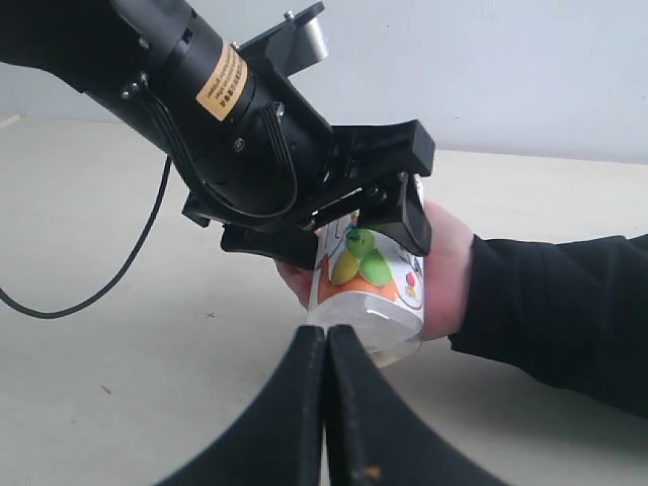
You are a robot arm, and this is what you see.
| range to point (502,61) | 0.65 m |
| point (425,288) depth estimate | 0.30 m |
| nearer item, point (168,370) vs point (454,260) | point (454,260) |
| point (224,395) depth value | 0.40 m |
